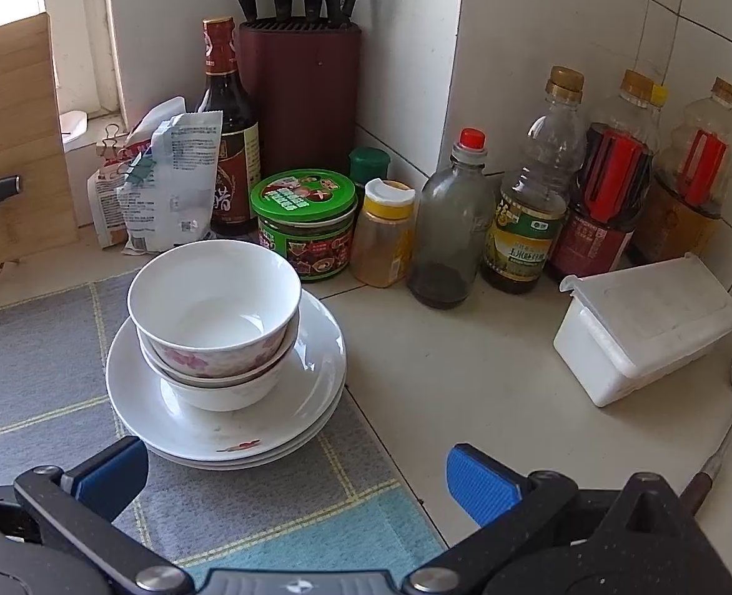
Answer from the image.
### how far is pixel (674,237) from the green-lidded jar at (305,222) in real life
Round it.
About 18 inches.

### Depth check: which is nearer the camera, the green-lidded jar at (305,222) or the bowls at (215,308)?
The bowls.

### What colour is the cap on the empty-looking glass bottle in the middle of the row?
Red

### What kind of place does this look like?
A kitchen counter

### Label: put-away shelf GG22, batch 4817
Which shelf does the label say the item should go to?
It should go to shelf GG22.

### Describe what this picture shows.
A stack of bowls and plates sits on a checked mat, with bottles, jars, a knife block and a white lidded container around it, and gripper jaws in the foreground.

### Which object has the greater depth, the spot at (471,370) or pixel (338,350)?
The spot at (471,370).

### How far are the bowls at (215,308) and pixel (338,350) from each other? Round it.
About 4 inches.

